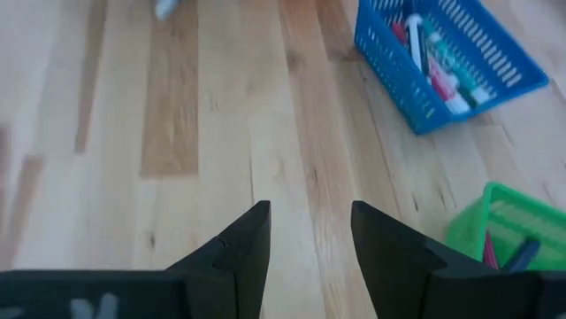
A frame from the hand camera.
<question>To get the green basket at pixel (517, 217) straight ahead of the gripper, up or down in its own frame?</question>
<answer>down</answer>
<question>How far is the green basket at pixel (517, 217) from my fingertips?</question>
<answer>189 millimetres</answer>
